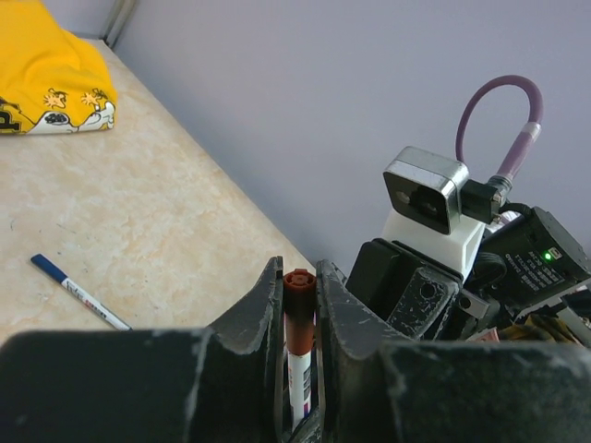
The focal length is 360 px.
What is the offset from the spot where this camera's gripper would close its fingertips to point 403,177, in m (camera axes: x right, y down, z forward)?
(0.055, -0.044, 0.049)

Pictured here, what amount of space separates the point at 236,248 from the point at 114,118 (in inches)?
12.69

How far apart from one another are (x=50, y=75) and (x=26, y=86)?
0.042 meters

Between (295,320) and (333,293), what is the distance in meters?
0.038

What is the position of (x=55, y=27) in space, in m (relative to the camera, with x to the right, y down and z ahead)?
(-0.397, -0.316, 0.579)

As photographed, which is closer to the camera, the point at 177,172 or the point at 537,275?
the point at 537,275

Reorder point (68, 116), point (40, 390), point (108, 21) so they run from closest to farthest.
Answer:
1. point (40, 390)
2. point (68, 116)
3. point (108, 21)

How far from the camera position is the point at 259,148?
0.794m

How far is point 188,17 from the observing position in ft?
2.444

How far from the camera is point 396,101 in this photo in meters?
0.667

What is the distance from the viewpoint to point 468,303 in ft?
0.644

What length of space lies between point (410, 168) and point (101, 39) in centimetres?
87.3

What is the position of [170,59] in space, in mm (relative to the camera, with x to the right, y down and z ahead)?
(-288, -360, 792)

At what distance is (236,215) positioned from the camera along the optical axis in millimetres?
719

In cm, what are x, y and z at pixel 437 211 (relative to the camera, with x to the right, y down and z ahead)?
(7.6, -0.6, 19.9)

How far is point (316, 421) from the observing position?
176 millimetres

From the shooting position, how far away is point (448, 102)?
2.097 feet

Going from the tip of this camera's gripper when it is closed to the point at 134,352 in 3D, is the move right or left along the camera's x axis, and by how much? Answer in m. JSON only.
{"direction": "left", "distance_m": 0.016}

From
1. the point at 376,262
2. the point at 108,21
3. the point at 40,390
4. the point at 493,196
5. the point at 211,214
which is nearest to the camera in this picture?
the point at 40,390

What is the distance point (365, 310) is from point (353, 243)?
712mm

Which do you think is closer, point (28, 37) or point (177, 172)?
point (28, 37)

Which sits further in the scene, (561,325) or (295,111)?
(561,325)

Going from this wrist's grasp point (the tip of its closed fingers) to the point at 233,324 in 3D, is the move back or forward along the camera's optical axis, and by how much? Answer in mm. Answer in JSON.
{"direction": "back", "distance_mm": 67}

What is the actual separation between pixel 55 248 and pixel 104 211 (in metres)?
0.094

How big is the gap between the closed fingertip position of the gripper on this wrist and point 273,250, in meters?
0.583

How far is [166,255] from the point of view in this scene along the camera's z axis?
54.1cm

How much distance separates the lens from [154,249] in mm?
532
